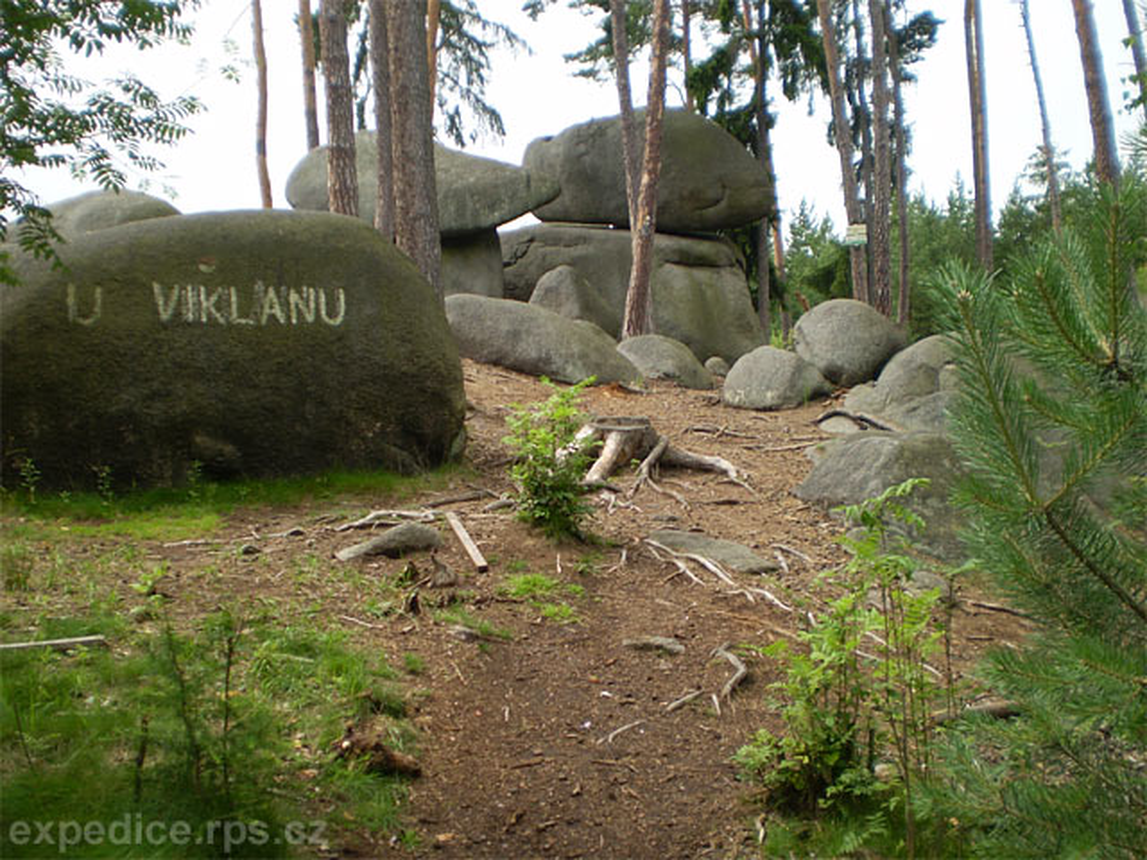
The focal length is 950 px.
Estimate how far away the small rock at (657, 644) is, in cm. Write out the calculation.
Endpoints: (623, 641), (685, 649)
Real size ≈ 30.8 cm
Apparent size = √((685 - 623)² + (649 - 641)²) = 63 px
Depth = focal length · real size / apparent size = 950 · 30.8 / 63 = 464.4 cm
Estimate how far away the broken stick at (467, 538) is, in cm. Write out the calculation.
Endpoints: (448, 511), (486, 572)
Real size ≈ 42.0 cm
Apparent size = √((486 - 448)² + (572 - 511)²) = 72 px
Depth = focal length · real size / apparent size = 950 · 42.0 / 72 = 554.2 cm
